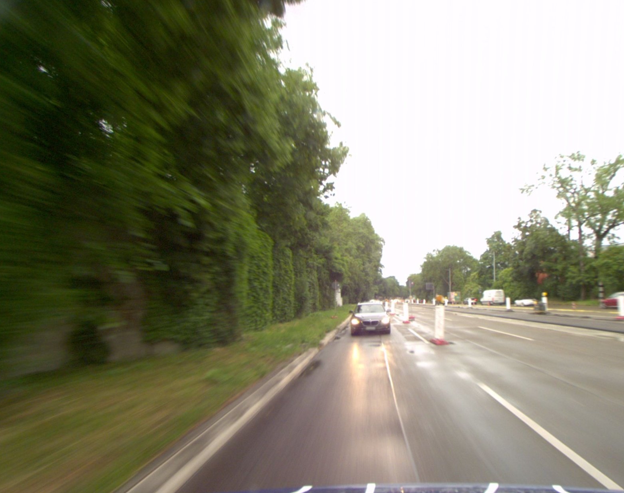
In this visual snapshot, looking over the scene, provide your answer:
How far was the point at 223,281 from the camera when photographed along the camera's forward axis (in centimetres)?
1084

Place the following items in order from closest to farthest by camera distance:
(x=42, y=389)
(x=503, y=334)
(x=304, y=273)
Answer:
(x=42, y=389) < (x=503, y=334) < (x=304, y=273)

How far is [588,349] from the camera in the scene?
9.20m

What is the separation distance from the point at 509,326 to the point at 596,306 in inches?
932

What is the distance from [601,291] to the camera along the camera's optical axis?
3492cm

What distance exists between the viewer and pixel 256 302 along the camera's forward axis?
51.6 ft

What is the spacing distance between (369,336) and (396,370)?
7.25 meters

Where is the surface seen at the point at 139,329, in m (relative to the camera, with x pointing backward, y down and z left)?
(-9.60, 2.12, 4.16)

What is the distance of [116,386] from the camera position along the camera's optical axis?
659cm

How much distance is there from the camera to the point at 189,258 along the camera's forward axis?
32.2ft

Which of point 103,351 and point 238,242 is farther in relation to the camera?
point 238,242

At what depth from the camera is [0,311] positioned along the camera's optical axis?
374cm

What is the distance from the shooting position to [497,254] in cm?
6655

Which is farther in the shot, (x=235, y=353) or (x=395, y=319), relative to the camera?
(x=395, y=319)

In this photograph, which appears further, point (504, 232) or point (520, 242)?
point (504, 232)

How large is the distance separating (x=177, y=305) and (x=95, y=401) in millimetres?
4073

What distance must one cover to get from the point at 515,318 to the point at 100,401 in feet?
78.8

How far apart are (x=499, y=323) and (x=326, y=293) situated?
21079 millimetres

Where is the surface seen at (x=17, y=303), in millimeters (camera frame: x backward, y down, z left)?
(-3768, 557, 2633)

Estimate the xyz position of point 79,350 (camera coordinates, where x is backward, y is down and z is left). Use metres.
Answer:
(-8.81, 2.40, 5.08)

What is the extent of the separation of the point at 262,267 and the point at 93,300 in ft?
25.0

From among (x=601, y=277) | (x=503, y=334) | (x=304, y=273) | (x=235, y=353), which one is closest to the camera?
(x=235, y=353)

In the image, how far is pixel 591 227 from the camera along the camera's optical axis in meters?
36.8
